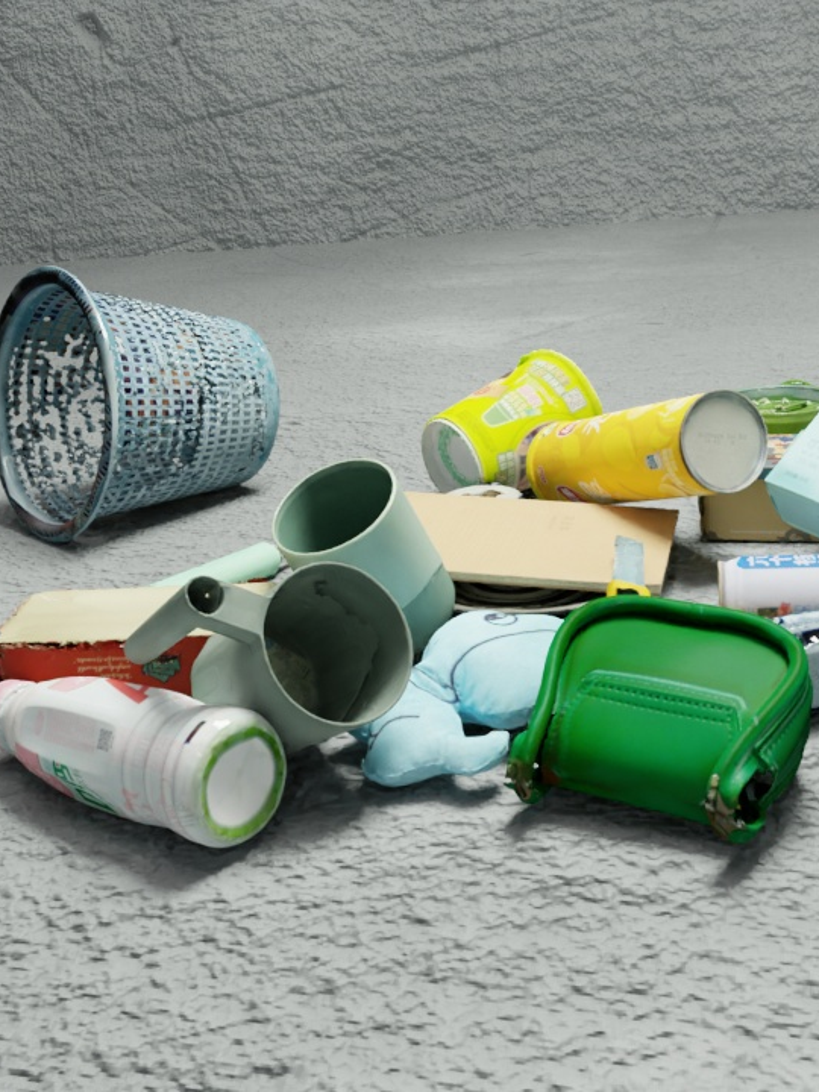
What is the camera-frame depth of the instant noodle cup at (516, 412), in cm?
114.6
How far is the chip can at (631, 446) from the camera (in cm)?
100.2
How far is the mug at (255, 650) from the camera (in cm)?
71.2
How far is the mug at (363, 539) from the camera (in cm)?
85.9
